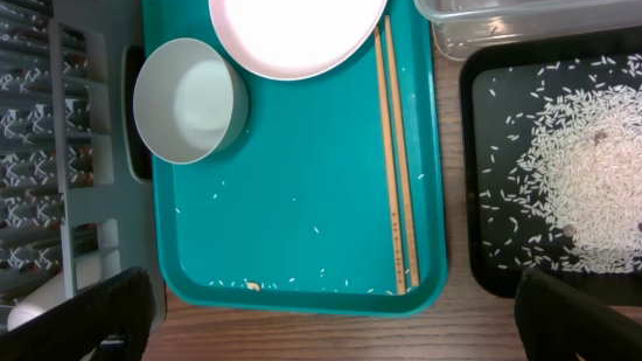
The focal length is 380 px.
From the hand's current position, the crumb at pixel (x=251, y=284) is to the left.
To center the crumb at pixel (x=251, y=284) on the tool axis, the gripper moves 8 cm to the left and 21 cm down.
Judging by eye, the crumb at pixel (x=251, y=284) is 39 cm from the camera.
